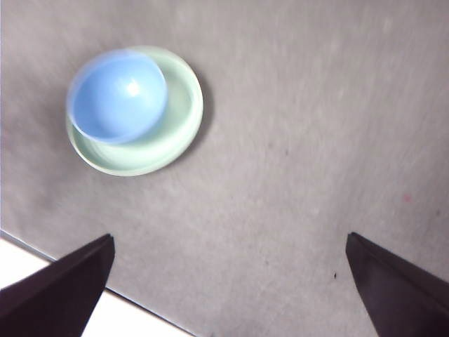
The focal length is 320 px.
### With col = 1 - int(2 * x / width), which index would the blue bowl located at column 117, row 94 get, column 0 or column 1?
column 1

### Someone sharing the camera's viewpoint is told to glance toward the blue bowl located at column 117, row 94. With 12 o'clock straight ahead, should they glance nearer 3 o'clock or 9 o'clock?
9 o'clock

